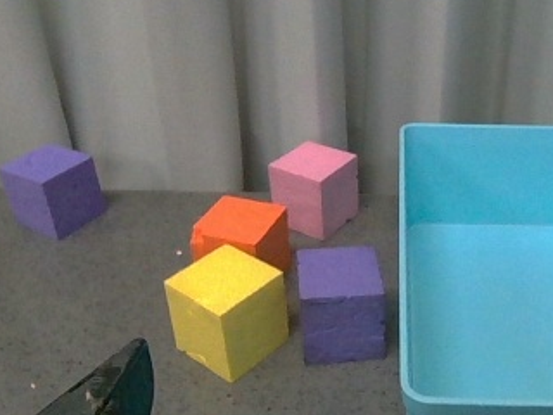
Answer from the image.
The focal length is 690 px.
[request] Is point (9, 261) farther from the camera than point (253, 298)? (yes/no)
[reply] Yes.
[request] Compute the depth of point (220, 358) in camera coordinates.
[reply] Approx. 480 mm.
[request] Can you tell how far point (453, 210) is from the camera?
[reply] Approx. 634 mm.
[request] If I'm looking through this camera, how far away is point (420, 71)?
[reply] Approx. 655 mm.
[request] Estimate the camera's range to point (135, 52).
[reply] Approx. 660 mm.
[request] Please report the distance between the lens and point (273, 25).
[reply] Approx. 648 mm.
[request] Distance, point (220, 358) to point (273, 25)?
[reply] Approx. 323 mm.
